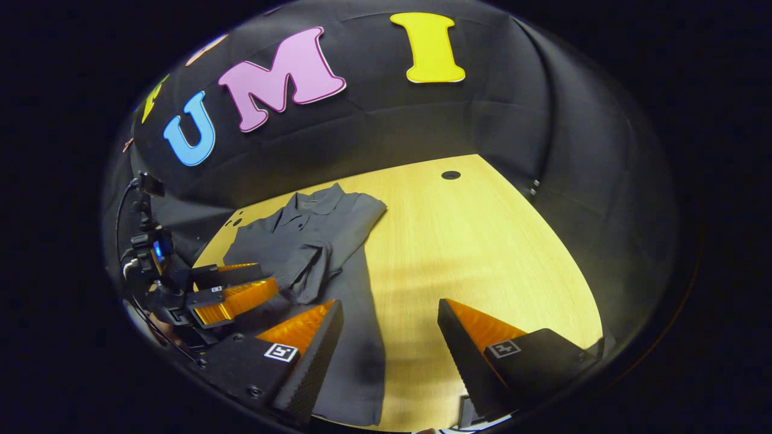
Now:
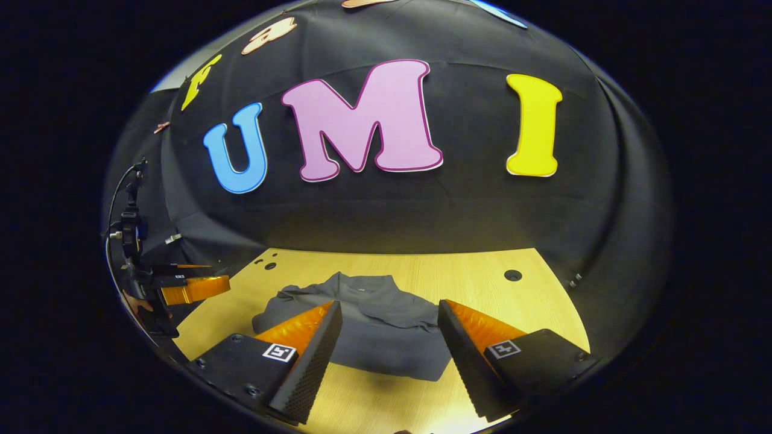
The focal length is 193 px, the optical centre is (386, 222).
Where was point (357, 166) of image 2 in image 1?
[280, 107]
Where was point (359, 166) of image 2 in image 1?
[281, 107]
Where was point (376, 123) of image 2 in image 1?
[288, 74]
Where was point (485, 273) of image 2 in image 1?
[422, 176]
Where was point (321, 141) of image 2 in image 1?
[250, 99]
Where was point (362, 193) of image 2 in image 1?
[290, 127]
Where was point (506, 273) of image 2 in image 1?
[444, 174]
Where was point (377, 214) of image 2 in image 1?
[308, 142]
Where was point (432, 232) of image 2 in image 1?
[360, 149]
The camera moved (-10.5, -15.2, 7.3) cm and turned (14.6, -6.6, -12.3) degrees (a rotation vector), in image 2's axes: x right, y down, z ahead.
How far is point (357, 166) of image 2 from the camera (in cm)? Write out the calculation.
In image 1: (280, 107)
Lens distortion: too large to triangulate
Depth by eye ≈ 43.0 cm
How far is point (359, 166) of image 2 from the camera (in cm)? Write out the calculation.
In image 1: (281, 107)
Lens distortion: too large to triangulate
Depth by eye ≈ 42.9 cm
